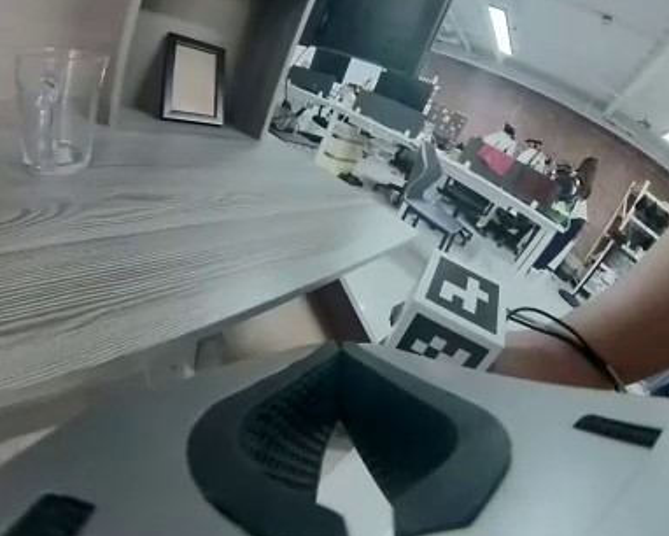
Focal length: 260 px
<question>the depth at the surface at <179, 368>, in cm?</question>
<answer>about 25 centimeters</answer>
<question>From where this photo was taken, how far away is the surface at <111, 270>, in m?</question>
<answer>about 0.13 meters</answer>
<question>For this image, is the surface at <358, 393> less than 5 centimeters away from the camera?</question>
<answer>nope</answer>
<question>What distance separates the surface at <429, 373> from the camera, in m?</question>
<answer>about 0.09 meters</answer>
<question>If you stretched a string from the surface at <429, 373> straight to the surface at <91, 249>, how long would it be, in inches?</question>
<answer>about 8 inches</answer>
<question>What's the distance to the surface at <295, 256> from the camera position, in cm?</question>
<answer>about 22 centimeters</answer>
